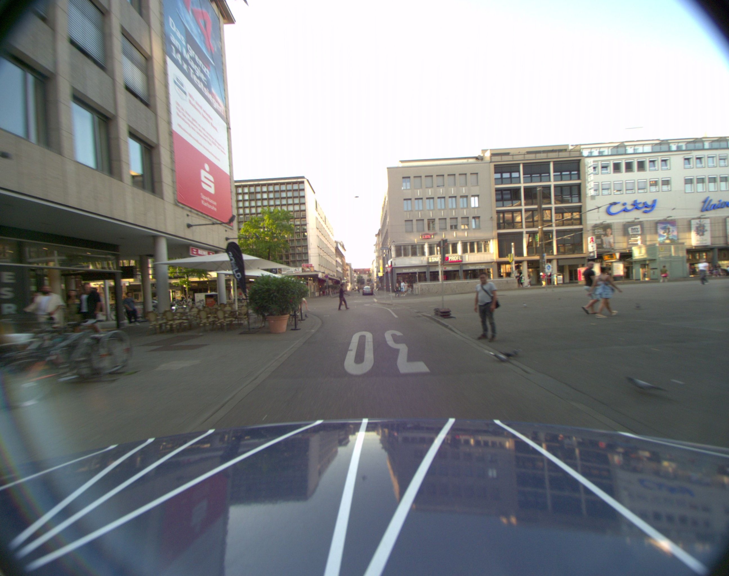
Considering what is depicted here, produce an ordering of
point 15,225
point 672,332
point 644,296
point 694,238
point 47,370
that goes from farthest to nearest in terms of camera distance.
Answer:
point 694,238, point 644,296, point 15,225, point 672,332, point 47,370

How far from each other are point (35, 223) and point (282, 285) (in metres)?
7.31

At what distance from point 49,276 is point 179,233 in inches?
199

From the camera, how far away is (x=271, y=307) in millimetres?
8016

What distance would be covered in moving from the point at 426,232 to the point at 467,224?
6366mm

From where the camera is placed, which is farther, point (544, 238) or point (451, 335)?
point (544, 238)

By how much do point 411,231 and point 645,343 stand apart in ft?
111

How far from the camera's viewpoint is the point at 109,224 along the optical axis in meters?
8.15

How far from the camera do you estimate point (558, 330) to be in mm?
7150

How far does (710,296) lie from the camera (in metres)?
11.2

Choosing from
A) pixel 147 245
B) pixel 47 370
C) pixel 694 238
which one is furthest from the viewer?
pixel 694 238

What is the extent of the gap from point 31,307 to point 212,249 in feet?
22.3

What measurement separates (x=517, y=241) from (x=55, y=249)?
45063 millimetres

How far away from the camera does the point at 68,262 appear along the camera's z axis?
1221 centimetres

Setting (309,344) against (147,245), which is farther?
(147,245)

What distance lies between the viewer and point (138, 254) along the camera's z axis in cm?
1371

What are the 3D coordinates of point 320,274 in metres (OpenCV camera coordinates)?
(-6.91, -2.55, 38.78)

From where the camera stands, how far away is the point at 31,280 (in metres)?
8.66

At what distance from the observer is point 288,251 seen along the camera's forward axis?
33.6 m

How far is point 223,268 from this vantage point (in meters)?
12.6

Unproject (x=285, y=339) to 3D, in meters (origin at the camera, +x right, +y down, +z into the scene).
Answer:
(-2.58, 1.56, 8.18)

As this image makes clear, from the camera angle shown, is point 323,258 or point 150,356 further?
point 323,258

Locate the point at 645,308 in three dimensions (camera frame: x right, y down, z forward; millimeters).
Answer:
(10206, 655, 9332)
